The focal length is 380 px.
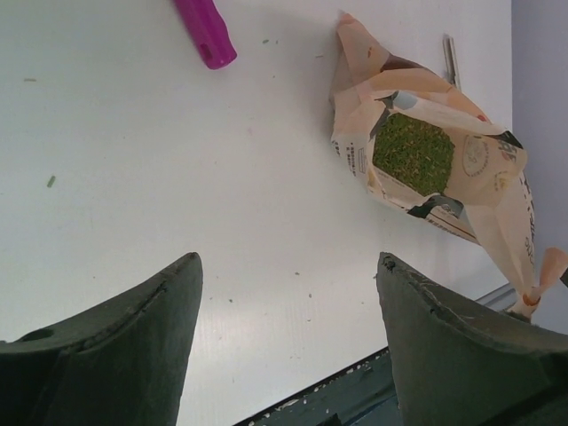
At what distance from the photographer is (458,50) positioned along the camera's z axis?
555 millimetres

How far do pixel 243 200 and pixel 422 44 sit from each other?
1.135ft

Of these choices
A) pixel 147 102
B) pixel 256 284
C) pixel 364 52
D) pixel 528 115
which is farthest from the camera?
pixel 528 115

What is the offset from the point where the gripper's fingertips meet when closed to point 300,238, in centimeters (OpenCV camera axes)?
(1.4, 0.6, 22.8)

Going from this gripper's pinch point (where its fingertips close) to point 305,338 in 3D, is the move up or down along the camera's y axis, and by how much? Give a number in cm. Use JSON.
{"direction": "down", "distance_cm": 10.9}

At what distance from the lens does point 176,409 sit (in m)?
0.12

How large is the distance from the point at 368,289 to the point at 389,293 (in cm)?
32.9

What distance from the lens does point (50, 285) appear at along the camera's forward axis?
9.73 inches

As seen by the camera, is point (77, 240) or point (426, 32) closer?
point (77, 240)

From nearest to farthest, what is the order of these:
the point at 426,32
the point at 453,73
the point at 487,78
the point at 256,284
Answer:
the point at 256,284 → the point at 426,32 → the point at 453,73 → the point at 487,78

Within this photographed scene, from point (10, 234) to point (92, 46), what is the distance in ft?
0.44

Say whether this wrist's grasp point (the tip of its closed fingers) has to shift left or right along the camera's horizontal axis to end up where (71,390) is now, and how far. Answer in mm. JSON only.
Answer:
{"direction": "left", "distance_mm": 37}

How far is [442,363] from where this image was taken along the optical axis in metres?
0.08

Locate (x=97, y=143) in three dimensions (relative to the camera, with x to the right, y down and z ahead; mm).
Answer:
(-127, -47, 262)

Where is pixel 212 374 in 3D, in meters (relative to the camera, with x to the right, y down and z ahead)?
(-0.060, 0.136, 0.322)

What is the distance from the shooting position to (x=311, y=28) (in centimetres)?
37.7

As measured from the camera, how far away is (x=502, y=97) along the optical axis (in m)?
0.66

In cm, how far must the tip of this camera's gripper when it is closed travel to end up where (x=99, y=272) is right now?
17.5

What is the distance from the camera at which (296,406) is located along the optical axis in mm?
380

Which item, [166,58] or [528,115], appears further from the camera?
[528,115]

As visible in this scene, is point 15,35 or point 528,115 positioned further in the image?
point 528,115

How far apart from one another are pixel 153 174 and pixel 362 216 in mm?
242

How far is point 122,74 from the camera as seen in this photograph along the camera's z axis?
27.0 centimetres

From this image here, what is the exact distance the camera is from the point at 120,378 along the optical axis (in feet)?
0.26

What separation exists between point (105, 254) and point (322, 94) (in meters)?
0.25

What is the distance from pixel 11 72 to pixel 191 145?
12.0 centimetres

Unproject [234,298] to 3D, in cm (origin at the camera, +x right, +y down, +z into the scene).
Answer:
(-4.3, 7.5, 33.3)
